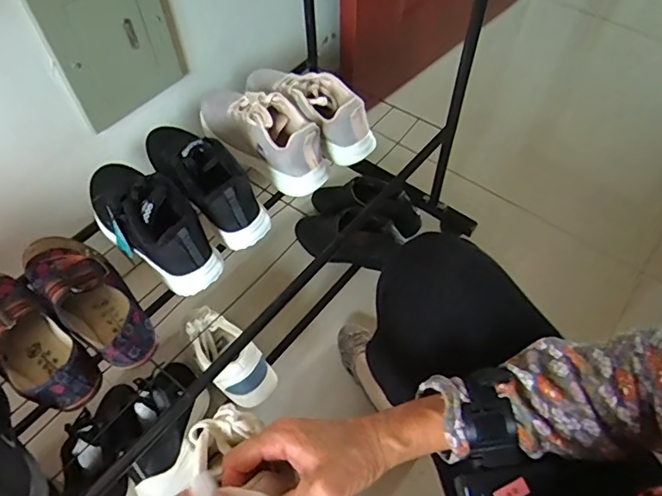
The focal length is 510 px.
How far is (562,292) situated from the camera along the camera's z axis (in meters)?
1.270

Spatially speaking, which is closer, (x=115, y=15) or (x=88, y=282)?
(x=88, y=282)

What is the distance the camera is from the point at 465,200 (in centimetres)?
119.1

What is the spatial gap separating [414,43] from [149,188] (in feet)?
2.844

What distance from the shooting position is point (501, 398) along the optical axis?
14.31 inches

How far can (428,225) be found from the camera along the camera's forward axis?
40.36 inches

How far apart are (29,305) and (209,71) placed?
527 mm

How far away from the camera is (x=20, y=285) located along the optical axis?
647mm

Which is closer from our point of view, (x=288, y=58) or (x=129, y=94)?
(x=129, y=94)

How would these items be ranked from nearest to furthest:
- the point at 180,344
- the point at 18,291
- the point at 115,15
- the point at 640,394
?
the point at 640,394 < the point at 18,291 < the point at 115,15 < the point at 180,344

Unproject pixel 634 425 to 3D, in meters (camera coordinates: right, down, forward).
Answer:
(0.201, 0.118, 0.336)

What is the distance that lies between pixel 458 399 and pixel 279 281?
759mm

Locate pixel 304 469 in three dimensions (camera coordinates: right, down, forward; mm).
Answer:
(-18, 153, 349)

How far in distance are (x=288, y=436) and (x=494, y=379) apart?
0.500 feet

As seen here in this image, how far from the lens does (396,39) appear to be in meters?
1.266

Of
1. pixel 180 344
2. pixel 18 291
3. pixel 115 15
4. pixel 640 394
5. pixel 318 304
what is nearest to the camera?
pixel 640 394

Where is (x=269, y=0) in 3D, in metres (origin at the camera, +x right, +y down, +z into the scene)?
(-0.103, -0.415, 0.852)

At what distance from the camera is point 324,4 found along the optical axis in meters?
1.075

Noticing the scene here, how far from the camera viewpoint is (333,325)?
102.3 centimetres

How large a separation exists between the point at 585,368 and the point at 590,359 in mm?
11

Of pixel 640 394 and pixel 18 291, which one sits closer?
pixel 640 394

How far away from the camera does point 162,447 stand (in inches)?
27.31
